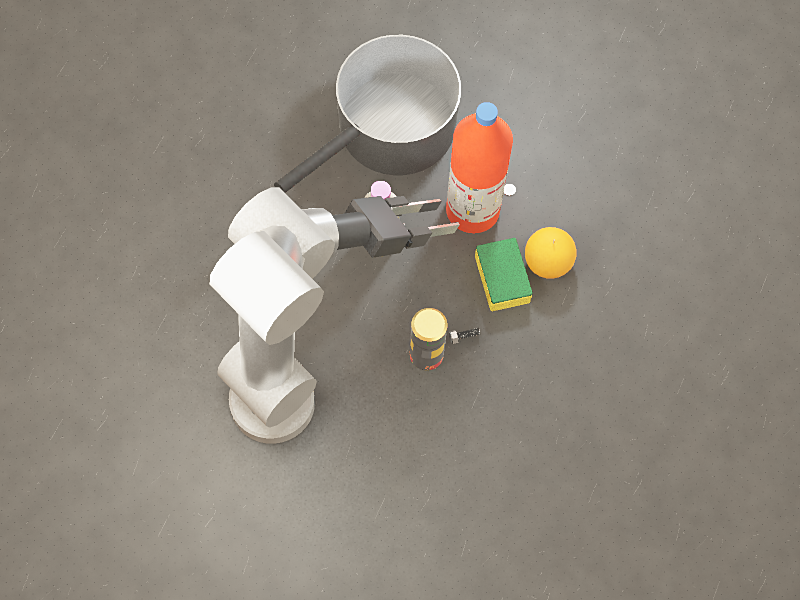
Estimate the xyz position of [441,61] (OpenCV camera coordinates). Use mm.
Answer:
(68, -389, 2232)

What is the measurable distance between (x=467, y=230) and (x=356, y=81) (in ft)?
1.055

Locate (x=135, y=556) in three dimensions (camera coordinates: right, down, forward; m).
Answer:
(-0.388, 0.376, 2.005)

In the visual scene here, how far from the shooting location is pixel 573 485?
2.056 m

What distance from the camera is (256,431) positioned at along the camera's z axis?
2.045 meters

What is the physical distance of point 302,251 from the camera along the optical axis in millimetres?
1786

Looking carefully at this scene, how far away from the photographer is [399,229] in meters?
1.949

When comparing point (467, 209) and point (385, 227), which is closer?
point (385, 227)

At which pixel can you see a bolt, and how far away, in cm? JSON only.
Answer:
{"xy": [462, 334], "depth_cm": 213.2}

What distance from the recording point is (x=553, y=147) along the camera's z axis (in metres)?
2.277

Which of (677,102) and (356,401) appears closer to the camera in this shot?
(356,401)

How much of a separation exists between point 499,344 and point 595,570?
377mm

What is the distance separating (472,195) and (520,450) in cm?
39.5

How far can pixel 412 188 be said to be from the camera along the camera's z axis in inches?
88.34

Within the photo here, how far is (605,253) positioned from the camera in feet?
7.231

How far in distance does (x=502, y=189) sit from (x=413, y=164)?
0.179 meters

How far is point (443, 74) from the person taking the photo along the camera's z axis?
225.7cm

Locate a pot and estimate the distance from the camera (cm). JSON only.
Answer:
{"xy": [391, 108], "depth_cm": 229.6}

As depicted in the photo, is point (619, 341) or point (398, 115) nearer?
point (619, 341)
